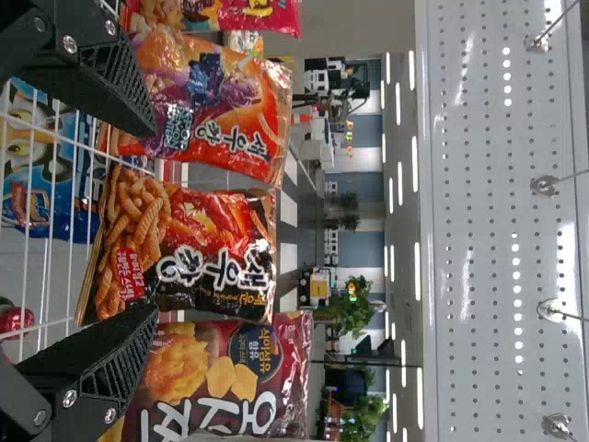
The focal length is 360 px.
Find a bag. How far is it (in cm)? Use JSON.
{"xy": [179, 248], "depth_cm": 37.0}
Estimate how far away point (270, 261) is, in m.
0.449
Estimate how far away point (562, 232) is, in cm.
41.5
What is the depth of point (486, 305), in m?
0.418
